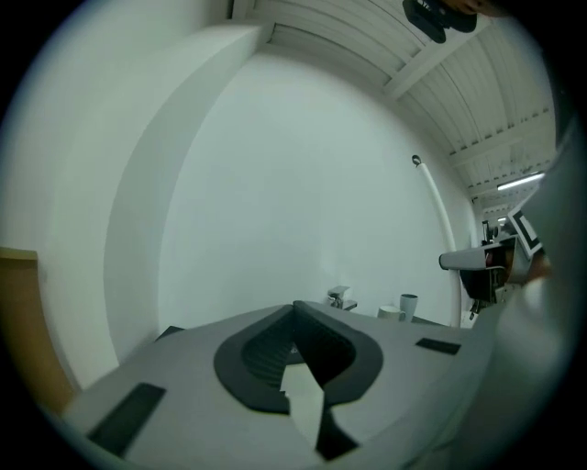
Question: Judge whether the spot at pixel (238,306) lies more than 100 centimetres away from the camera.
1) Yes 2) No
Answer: 2

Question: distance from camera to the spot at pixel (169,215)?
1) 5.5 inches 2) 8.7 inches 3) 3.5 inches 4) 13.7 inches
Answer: 4

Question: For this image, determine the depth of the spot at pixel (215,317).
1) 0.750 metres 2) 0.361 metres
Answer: 2

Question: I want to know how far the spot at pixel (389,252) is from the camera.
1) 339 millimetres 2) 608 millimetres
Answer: 2

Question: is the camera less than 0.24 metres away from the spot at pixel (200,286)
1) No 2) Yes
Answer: 1

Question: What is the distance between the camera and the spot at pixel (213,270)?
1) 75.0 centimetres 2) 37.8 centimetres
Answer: 2

